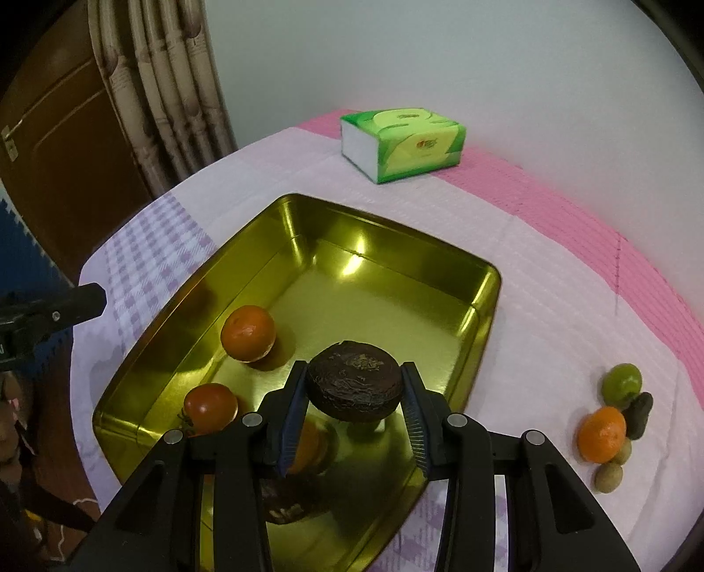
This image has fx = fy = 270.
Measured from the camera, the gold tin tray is 207 millimeters away.
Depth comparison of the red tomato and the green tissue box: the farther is the green tissue box.
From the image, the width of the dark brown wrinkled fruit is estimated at 38 millimeters.
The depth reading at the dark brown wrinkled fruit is 100 millimeters.
